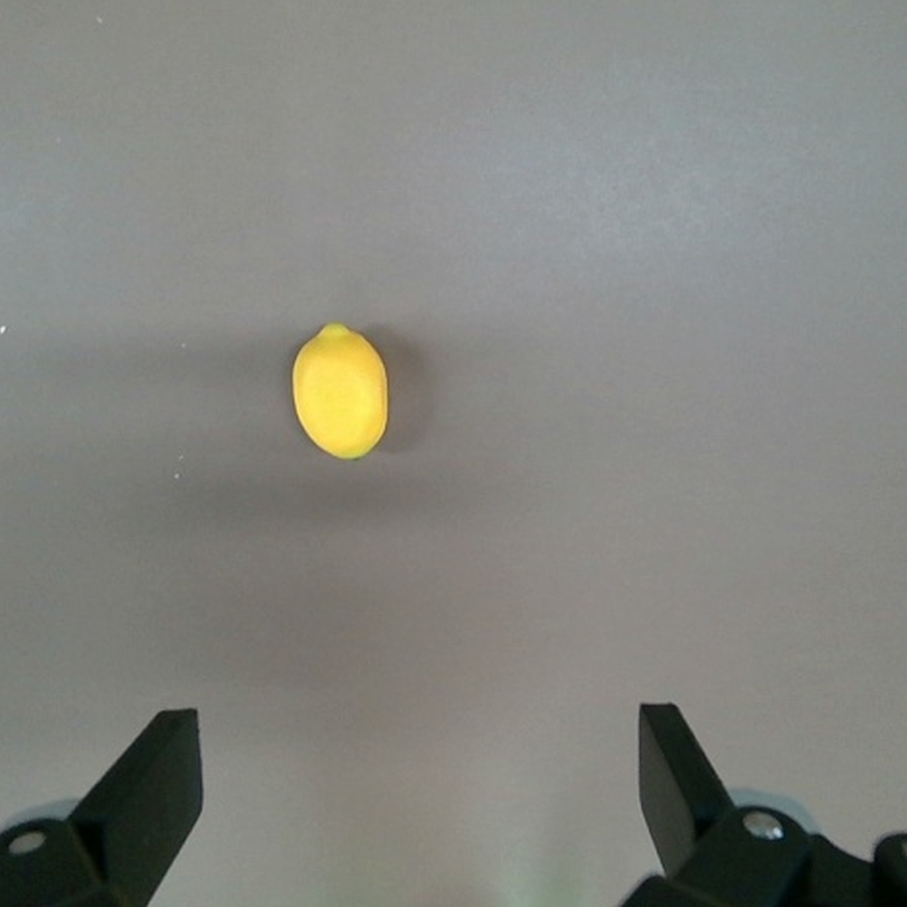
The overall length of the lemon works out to 3.5 inches.
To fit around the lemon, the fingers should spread 2.4 inches.
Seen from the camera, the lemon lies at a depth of 18.9 inches.
